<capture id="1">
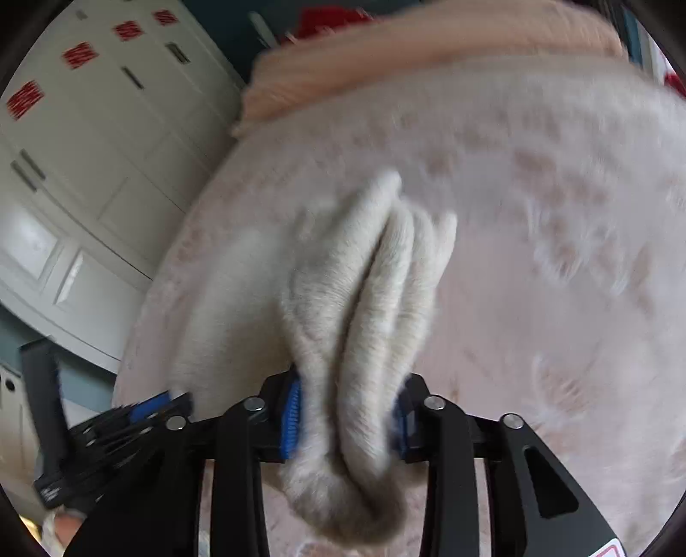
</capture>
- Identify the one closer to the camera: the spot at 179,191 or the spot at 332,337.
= spot at 332,337
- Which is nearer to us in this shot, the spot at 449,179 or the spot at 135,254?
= spot at 449,179
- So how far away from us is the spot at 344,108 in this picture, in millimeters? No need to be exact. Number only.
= 579
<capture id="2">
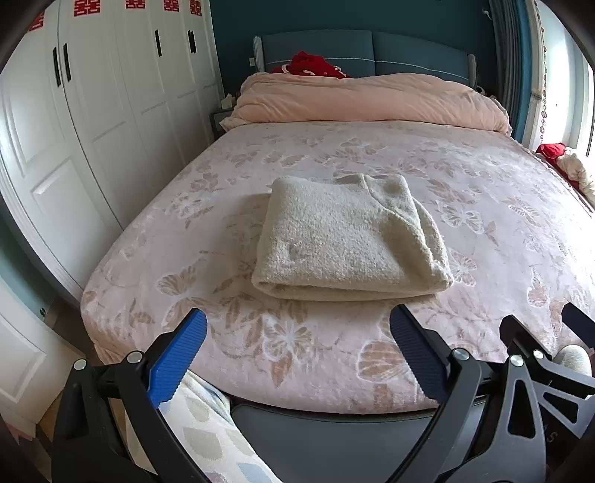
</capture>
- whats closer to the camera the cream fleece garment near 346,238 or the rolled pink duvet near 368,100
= cream fleece garment
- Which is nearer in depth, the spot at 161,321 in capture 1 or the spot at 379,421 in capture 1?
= spot at 379,421 in capture 1
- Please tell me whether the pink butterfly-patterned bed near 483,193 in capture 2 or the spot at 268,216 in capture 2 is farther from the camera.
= pink butterfly-patterned bed near 483,193 in capture 2
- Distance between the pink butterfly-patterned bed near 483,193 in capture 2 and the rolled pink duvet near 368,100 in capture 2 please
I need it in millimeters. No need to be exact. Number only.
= 733
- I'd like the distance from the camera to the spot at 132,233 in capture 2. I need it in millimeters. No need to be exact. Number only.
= 440
